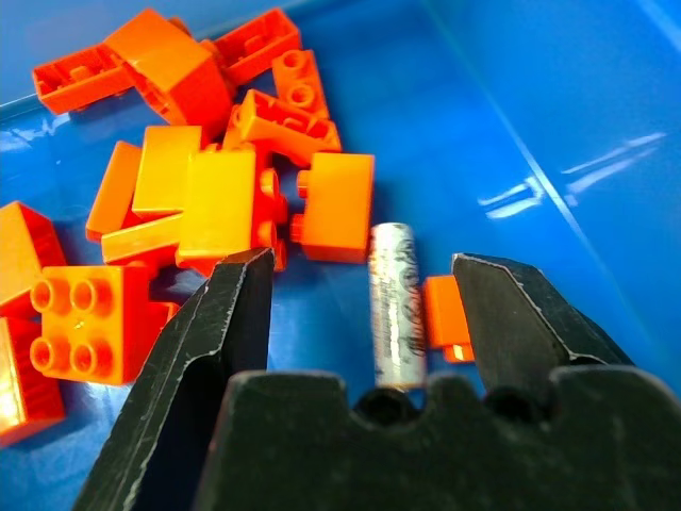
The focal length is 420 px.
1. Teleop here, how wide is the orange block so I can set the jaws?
1.1 centimeters
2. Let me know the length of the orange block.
2.4 centimeters
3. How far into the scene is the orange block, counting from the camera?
11.2 centimeters
